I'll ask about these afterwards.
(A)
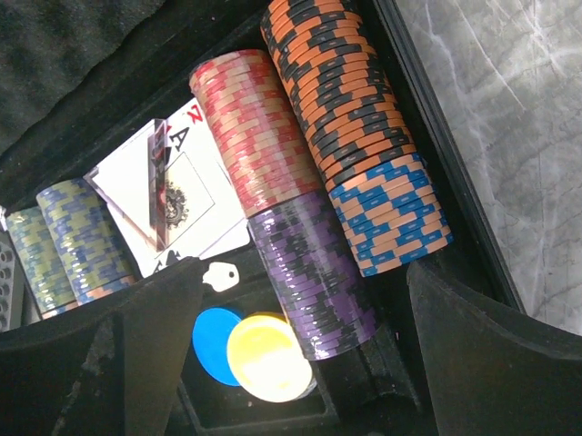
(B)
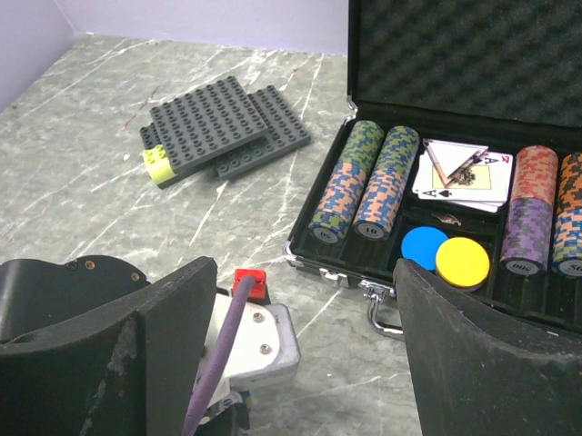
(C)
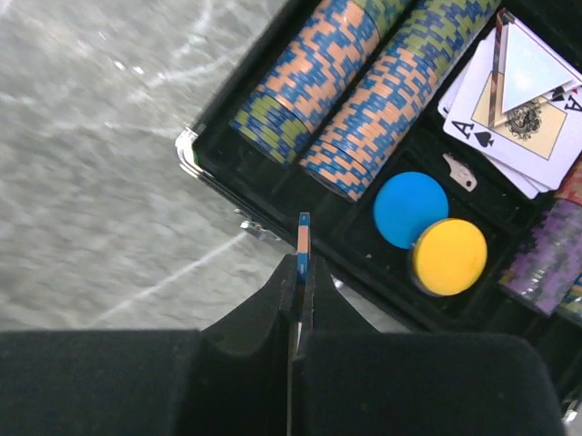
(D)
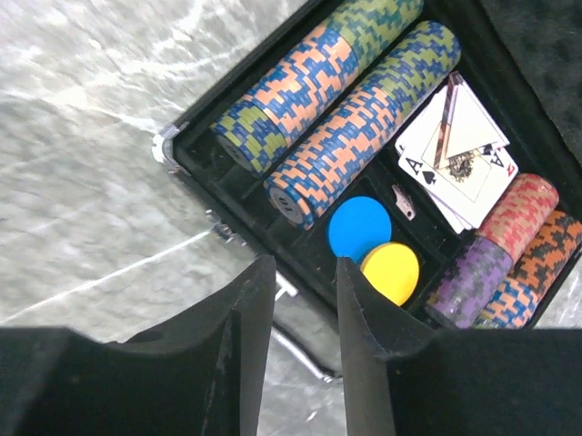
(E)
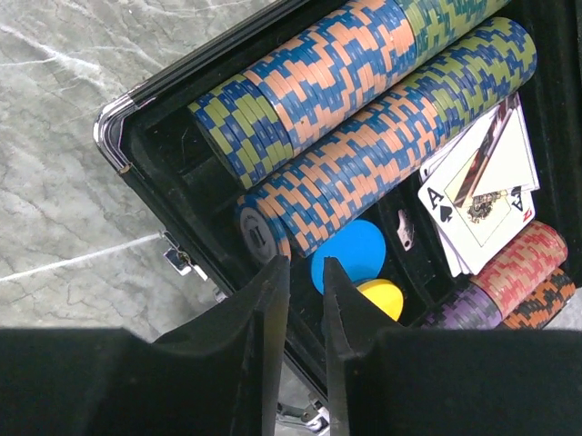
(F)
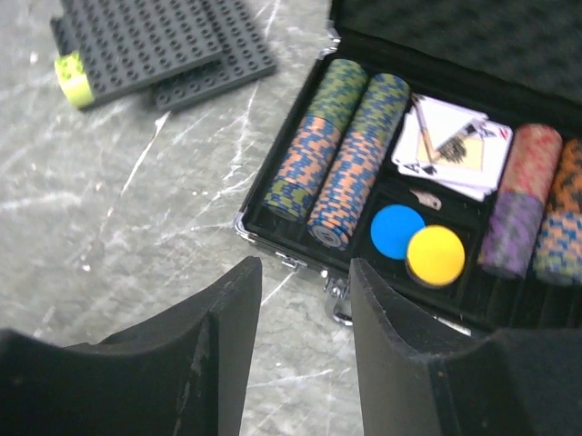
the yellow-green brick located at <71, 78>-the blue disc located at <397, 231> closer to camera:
the blue disc
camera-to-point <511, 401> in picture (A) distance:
6.6 cm
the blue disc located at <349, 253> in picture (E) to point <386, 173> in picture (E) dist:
6.6 cm
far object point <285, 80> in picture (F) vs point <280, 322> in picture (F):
point <285, 80> in picture (F)
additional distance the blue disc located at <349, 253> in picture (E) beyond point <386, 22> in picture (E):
7.2 cm
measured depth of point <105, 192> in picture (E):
17.4 cm
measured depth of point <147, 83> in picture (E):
13.6 cm
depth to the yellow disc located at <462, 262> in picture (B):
36.8 cm
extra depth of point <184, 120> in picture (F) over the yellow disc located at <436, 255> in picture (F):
8.8 cm
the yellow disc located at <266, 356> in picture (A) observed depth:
21.2 cm
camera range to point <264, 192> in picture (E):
16.8 cm
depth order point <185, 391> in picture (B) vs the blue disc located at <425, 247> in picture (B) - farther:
the blue disc located at <425, 247> in picture (B)
